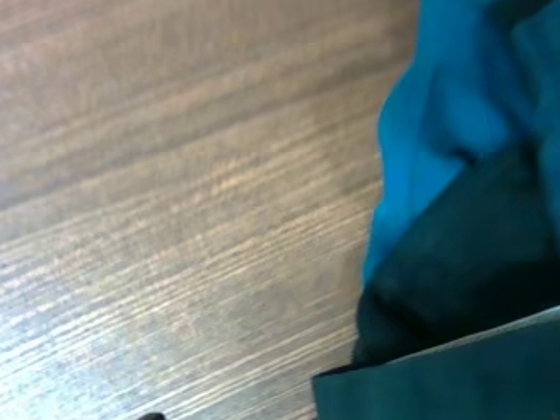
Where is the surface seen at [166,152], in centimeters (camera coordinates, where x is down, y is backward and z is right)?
(-2.4, -25.1, -4.7)

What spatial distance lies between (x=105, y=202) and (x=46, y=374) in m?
0.074

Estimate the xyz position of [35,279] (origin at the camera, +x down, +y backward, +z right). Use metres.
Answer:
(0.029, -0.247, -0.100)

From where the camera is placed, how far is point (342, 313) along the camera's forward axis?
8.96 inches

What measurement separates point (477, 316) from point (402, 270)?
0.034 meters

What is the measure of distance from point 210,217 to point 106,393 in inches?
3.25

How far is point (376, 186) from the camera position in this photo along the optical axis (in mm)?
237

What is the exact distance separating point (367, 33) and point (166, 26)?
0.297 ft

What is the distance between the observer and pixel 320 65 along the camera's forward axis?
25.1 centimetres

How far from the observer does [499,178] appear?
206 millimetres

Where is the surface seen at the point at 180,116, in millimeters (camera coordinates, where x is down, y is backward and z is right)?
(-40, -254, -42)

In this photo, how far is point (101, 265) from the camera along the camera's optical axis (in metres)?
0.245

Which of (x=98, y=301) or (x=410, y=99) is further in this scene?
(x=98, y=301)

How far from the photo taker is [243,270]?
0.776 ft

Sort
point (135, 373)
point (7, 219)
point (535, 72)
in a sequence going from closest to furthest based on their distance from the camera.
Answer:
point (535, 72) → point (135, 373) → point (7, 219)

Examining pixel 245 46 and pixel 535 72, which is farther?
pixel 245 46

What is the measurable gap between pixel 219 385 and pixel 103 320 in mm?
55

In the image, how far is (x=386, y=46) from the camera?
249mm

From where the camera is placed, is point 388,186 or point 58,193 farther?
point 58,193

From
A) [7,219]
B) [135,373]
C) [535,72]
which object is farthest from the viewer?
[7,219]

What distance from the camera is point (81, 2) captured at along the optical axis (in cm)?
27.1

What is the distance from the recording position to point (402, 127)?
219 millimetres

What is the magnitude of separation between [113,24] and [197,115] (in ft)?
0.190
